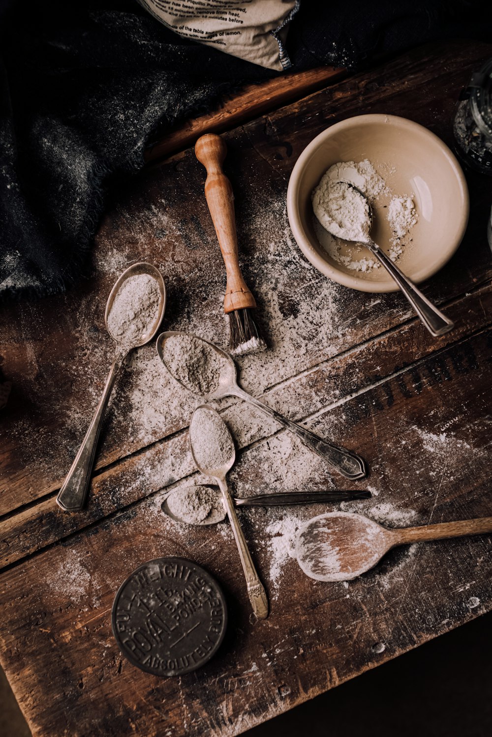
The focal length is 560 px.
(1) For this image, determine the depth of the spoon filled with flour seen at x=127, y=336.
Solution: 15.4 in
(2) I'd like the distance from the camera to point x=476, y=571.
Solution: 14.9 in
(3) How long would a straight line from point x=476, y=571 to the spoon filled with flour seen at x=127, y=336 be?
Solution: 11.3 in
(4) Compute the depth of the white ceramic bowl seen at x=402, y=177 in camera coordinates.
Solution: 15.4 in
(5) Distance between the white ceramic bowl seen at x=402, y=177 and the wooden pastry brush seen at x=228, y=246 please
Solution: 5.2 in
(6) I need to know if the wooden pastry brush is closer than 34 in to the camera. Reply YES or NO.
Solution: YES
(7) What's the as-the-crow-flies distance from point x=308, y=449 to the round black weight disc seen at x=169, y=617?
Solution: 5.7 in
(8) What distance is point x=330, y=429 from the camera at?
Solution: 15.4 in
